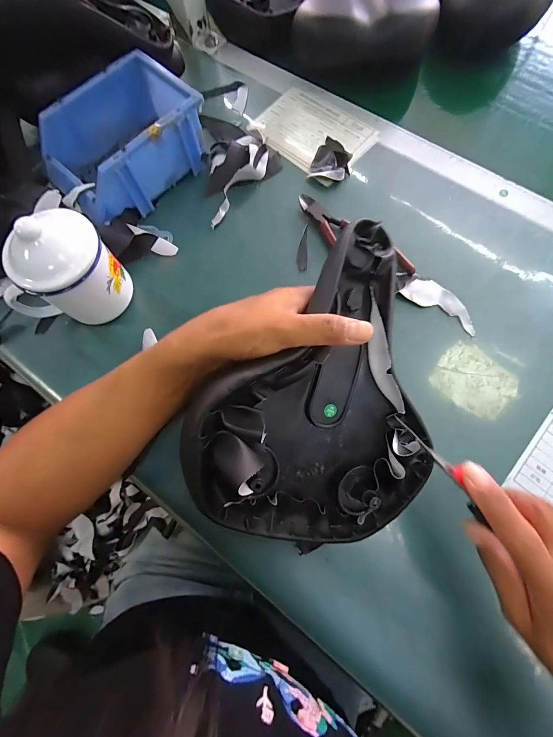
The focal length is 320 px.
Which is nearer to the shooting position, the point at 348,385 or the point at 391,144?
the point at 348,385

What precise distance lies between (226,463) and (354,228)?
190mm

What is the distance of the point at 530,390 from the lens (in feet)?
1.070

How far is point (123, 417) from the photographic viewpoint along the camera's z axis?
227 millimetres

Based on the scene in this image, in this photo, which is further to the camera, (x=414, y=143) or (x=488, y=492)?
(x=414, y=143)

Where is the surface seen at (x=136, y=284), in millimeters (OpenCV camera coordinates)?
(-164, -99, 374)

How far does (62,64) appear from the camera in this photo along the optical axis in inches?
15.91

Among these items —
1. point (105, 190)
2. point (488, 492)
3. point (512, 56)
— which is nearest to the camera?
point (488, 492)

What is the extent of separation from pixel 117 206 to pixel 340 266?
0.296m

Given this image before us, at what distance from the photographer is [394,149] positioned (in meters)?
0.415

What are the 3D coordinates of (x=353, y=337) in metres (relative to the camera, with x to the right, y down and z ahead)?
(0.050, -0.020, 0.205)

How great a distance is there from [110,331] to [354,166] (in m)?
0.365

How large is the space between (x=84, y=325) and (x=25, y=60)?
0.318m

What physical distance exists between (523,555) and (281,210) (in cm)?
40.0

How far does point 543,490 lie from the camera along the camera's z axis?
0.300 metres

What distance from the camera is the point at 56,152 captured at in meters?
0.380

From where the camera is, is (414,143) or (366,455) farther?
(414,143)

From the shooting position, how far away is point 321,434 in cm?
24.5

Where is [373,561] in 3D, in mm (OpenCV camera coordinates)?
(89, 178, 294)

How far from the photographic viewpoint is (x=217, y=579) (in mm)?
398

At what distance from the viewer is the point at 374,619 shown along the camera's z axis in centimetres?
27.5

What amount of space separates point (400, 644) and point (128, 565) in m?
0.356

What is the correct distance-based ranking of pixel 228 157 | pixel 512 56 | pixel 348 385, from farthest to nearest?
pixel 512 56
pixel 228 157
pixel 348 385
